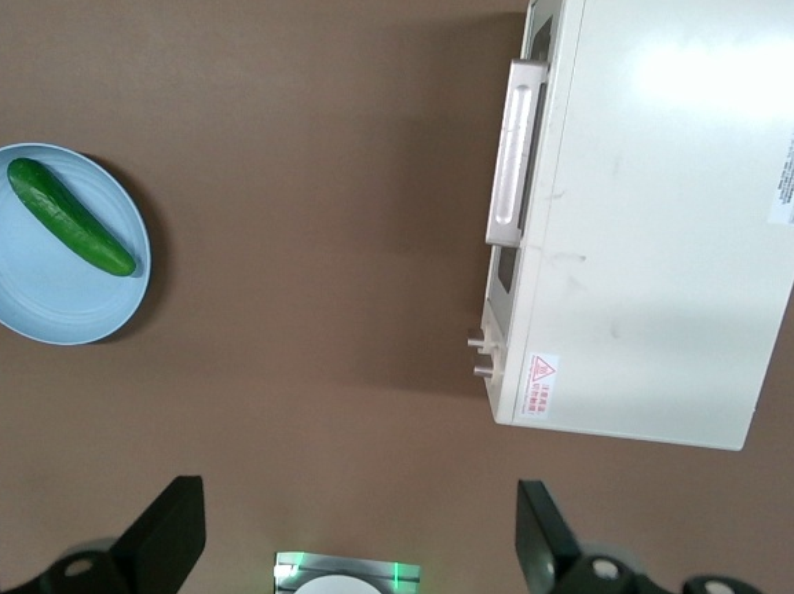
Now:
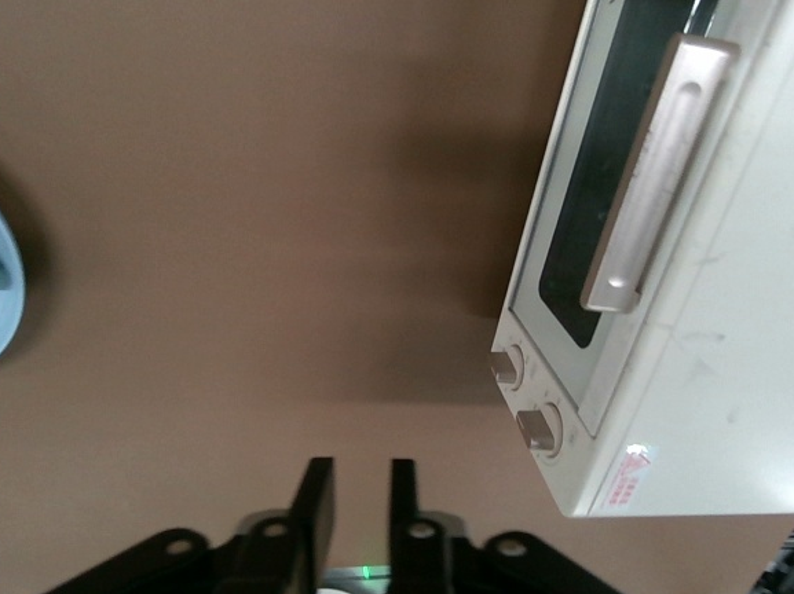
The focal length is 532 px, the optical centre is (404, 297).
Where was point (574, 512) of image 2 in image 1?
[501, 415]
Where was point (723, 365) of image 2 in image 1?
[592, 283]
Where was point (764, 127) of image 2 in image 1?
[567, 104]
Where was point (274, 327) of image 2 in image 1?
[312, 316]
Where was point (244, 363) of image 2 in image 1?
[290, 345]
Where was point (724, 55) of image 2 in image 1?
[541, 68]
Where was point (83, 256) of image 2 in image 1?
[188, 256]
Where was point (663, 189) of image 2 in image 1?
[521, 153]
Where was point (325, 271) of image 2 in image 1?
[349, 272]
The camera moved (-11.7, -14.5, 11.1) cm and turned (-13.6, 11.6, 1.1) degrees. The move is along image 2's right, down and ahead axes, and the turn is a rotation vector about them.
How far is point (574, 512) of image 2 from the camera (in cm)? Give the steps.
Same point in image 1: (501, 415)
Lens distortion: small
Without the rotation = (501, 415) rotated by (13.6, -11.6, -1.1) degrees = (392, 285)
Parallax in y = 285 - 512 = -227 px
Pixels from centre = 285 - 297 = -12 px
Depth = (focal length * move down - pixels from centre * move ahead) / parallax = (532 * (-14.5) - (-12) * 11.1) / (-227) = (-7714 - (-133.2)) / (-227) = -7580.8 / (-227) = 33.4 cm
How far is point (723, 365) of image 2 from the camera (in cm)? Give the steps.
Same point in image 1: (592, 283)
Lens distortion: small
Without the rotation = (592, 283) rotated by (13.6, -11.6, -1.1) degrees = (480, 154)
Parallax in x = 480 - 723 = -243 px
Pixels from centre = 480 - 404 = 76 px
Depth = (focal length * move right - pixels from centre * move ahead) / parallax = (532 * (-11.7) - 76 * 11.1) / (-243) = (-6224.4 - 843.6) / (-243) = -7068 / (-243) = 29.1 cm
